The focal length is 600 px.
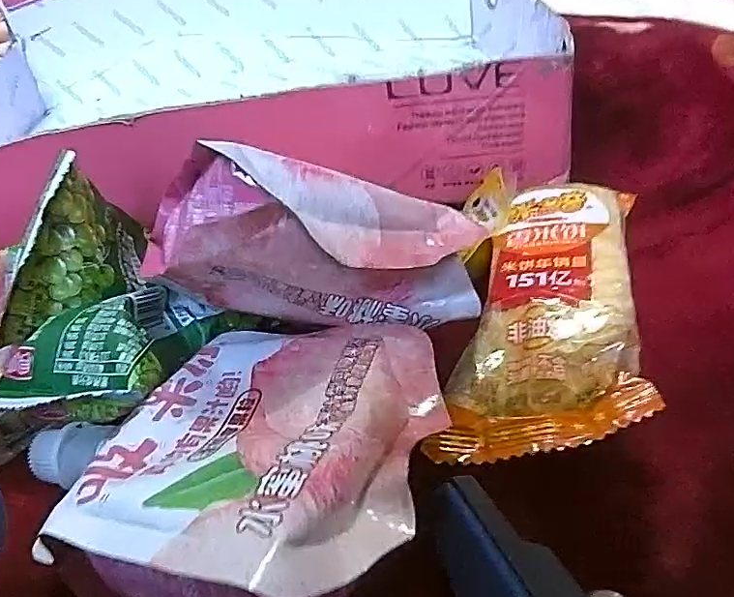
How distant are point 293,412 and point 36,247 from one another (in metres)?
0.092

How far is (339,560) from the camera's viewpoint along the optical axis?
8.1 cm

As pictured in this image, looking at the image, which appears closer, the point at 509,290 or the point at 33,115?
the point at 509,290

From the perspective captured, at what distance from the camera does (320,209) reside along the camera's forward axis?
10.9 centimetres

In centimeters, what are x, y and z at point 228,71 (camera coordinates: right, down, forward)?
(-7.6, -13.4, 32.6)

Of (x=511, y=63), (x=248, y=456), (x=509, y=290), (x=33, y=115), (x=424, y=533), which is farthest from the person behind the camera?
(x=33, y=115)

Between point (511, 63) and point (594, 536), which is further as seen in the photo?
point (511, 63)

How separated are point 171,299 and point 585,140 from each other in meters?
0.170

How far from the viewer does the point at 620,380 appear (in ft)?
0.406

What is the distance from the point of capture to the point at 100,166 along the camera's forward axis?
0.602 feet

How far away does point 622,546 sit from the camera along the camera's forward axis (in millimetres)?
103

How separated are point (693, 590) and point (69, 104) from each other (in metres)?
0.388

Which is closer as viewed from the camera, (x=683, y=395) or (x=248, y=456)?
(x=248, y=456)

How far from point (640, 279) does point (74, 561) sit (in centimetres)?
15.4

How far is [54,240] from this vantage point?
147mm

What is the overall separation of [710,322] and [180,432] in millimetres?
130

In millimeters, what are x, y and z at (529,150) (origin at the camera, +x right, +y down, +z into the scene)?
(55, -48, 187)

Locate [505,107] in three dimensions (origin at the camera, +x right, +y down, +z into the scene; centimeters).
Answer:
(4.5, -5.8, 17.7)

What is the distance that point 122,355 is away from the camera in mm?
123

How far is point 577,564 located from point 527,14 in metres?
0.215

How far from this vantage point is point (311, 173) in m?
0.112

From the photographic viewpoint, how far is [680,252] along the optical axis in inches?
6.27

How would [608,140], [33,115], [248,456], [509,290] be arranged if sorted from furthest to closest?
[33,115], [608,140], [509,290], [248,456]
